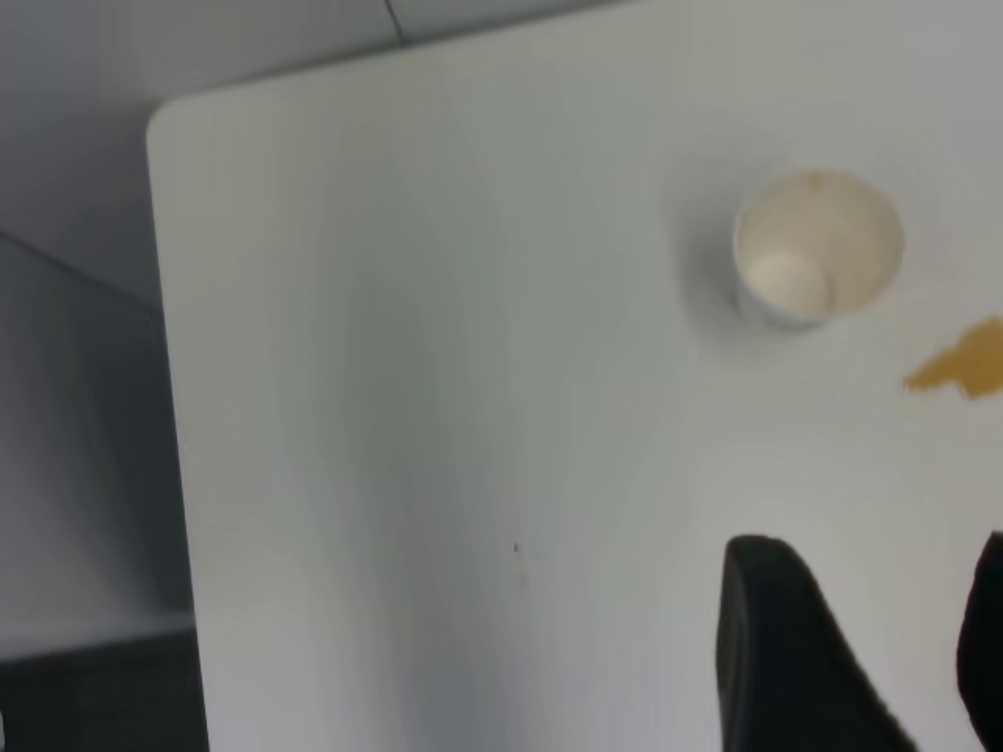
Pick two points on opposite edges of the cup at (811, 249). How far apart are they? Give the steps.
Real size ≈ 9.6 cm
Opposite edges: (734, 249), (903, 249)
Apparent size = 903 - 734 = 169 px
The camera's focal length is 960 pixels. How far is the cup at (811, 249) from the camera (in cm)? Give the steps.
Depth = focal length * real size / apparent size = 960 * 9.6 / 169 = 54.5 cm
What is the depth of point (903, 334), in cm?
62.2
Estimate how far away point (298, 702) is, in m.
0.62
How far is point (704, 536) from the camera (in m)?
0.61
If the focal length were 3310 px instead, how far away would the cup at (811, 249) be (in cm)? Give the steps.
Depth = focal length * real size / apparent size = 3310 * 9.6 / 169 = 188.0 cm
